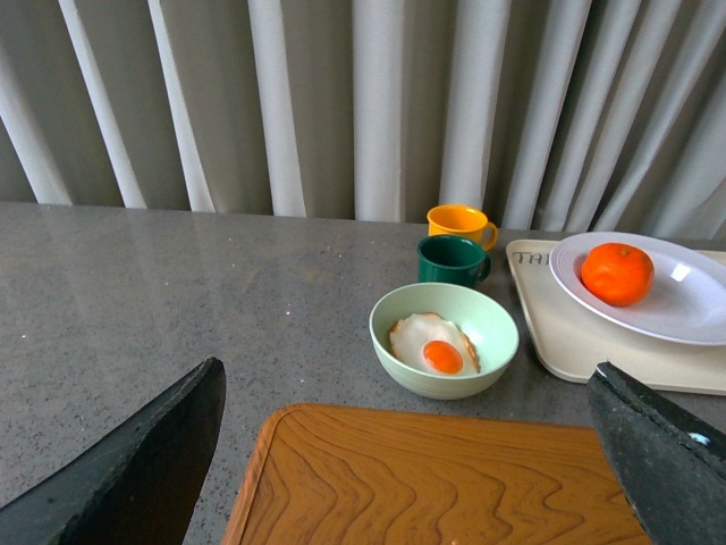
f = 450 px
Report the depth value at the spot at pixel column 563, row 33. (Unit: mm)
Answer:
About 527 mm.
Tell me the distance from the viewpoint to the spot at pixel column 672, row 525. (Unit: mm)
Answer:
About 76 mm.
Find which of the spot at pixel column 566, row 510 and the spot at pixel column 693, row 527 lies farther from the camera.
Answer:
The spot at pixel column 566, row 510.
